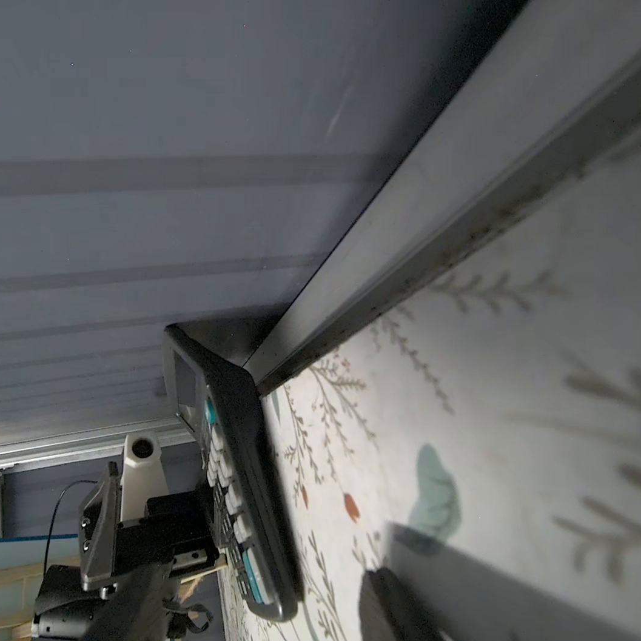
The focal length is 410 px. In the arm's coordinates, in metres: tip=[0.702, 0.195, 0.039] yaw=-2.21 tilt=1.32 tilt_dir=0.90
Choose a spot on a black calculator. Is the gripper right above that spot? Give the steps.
Black calculator: at (253, 529)
Spot straight below the gripper: (366, 566)
Offset right in the image ~ -0.060 m
Offset up in the image ~ -0.046 m (measured parallel to the ground, though from here the point appears above the landing spot)
Image right, in the arm's axes = (cos(yaw), sin(yaw)) = (cos(-2.21), sin(-2.21)) = (-0.597, -0.803)
Image up, in the arm's axes = (-sin(yaw), cos(yaw)) = (0.803, -0.597)
Move = offset right * image right + offset up * image up = -0.060 * (-0.597, -0.803) + (-0.046) * (0.803, -0.597) = (-0.001, 0.076) m
Target = tip + move = (0.702, 0.195) + (-0.001, 0.076) = (0.701, 0.271) m
Length of the move = sqrt((-0.001)**2 + 0.076**2) = 0.076 m
Lined up (within 0.02 m)? 0.076 >= 0.02, so no
